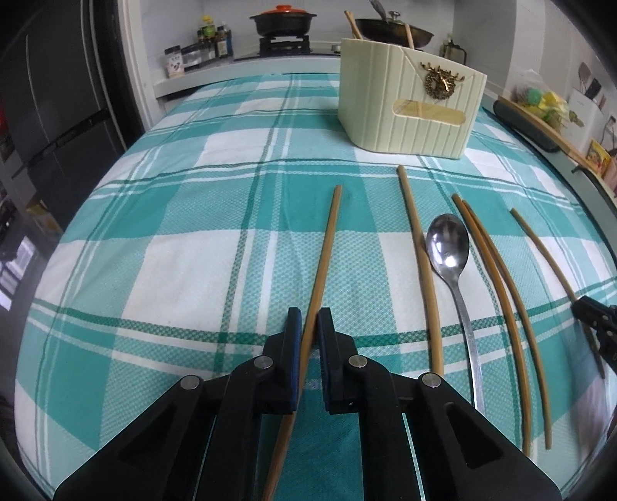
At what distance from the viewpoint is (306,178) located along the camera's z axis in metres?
0.205

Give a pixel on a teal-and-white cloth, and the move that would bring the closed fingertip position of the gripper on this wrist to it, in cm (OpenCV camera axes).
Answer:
[201,247], offset (-7.5, -4.1, 2.7)

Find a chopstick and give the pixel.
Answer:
(326, 247)

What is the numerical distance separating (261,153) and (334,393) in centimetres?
23.5

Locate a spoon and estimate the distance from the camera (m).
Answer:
[449,247], 0.137 m

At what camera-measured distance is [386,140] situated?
22.4 cm

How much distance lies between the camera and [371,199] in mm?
187

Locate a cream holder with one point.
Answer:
(409, 112)

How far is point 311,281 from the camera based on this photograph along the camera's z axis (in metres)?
0.142

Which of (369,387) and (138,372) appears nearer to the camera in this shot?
(369,387)

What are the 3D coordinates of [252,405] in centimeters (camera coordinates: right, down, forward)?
(-1.6, 4.3, 5.7)

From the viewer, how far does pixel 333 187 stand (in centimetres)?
19.6

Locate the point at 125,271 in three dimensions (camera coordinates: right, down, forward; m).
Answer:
(-0.139, 0.012, 0.145)

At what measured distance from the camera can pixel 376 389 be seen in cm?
6.0

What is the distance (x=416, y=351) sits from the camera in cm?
11.3

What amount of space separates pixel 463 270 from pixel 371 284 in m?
0.072

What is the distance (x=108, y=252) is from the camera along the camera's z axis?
15.6 cm

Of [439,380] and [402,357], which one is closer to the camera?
[439,380]

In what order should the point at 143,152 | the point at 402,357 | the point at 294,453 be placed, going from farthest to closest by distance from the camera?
the point at 143,152 > the point at 402,357 > the point at 294,453

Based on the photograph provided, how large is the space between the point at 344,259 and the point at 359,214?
4.6 centimetres

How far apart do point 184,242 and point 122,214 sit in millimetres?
102
